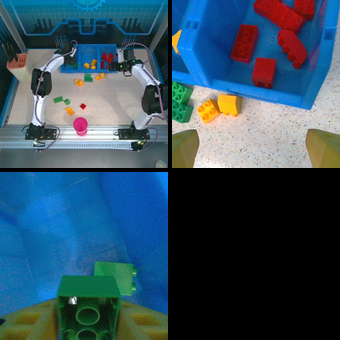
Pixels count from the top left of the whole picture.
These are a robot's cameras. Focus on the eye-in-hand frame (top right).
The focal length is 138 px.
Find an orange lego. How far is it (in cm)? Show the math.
Location: (208, 110)
Endpoints: (203, 103), (215, 119)
Size in pixels = sqrt((215 - 203)**2 + (119 - 103)**2) = 20 px
Real size ~ 3.5 cm
Depth = focal length * real size / size in pixels = 138 * 3.5 / 20 = 24.1 cm
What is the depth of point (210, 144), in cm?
24.6
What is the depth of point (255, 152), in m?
0.224
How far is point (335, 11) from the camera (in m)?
0.122
